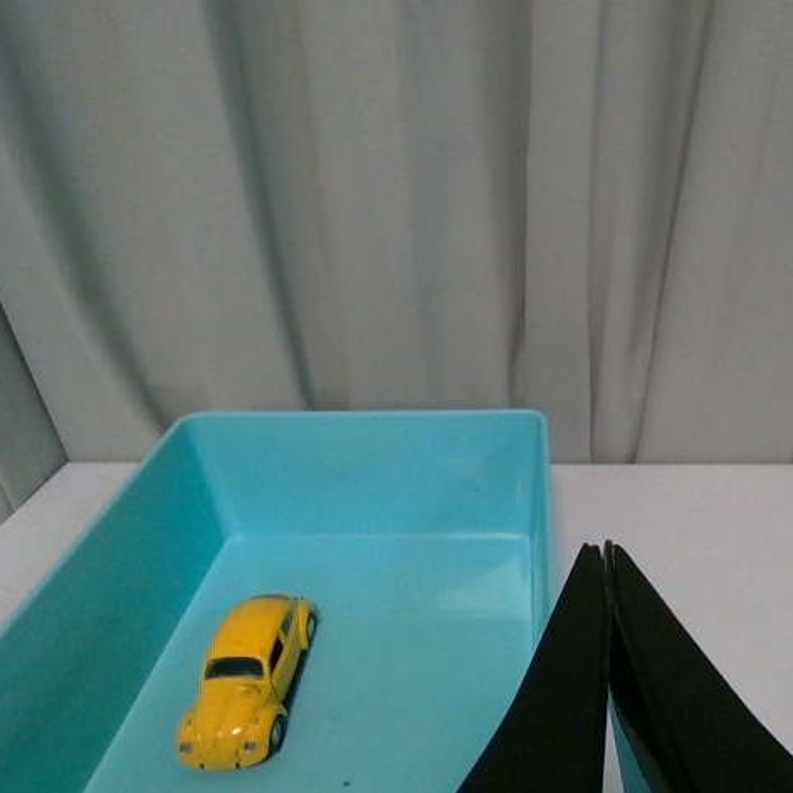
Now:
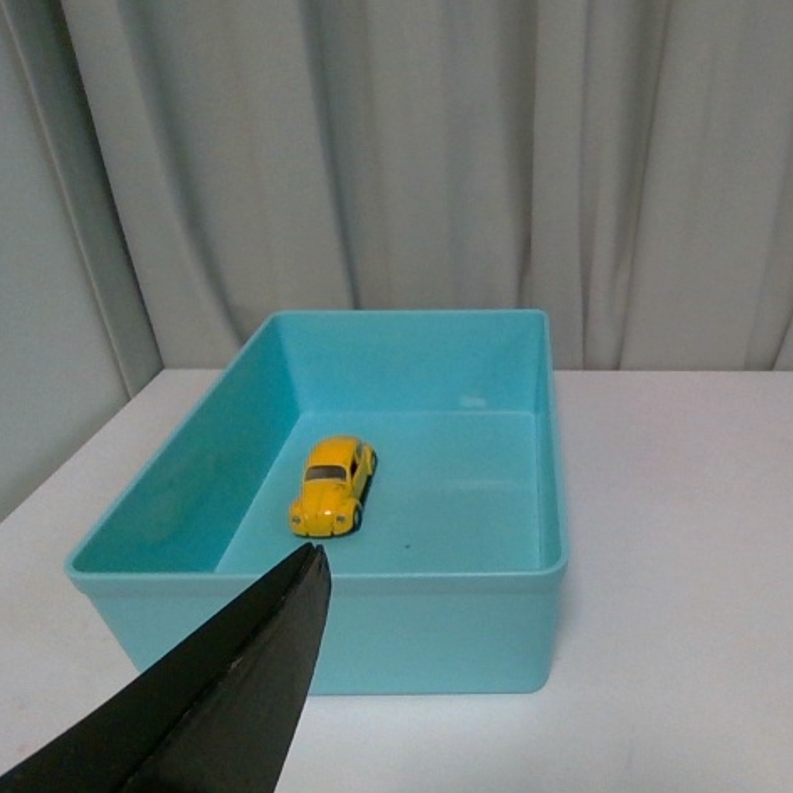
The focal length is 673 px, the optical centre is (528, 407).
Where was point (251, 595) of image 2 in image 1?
on the gripper
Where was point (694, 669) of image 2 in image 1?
hidden
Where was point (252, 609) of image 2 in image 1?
on the gripper
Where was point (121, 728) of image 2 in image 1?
on the gripper
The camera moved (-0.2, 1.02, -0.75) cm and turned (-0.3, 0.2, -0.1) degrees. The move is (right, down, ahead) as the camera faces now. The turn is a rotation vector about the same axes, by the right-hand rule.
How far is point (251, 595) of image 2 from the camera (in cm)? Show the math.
Same point in image 1: it moves with the camera, so can't triangulate
Depth: about 8.5 cm
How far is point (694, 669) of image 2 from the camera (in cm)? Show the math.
Same point in image 1: hidden, so can't triangulate
Depth: about 38.3 cm
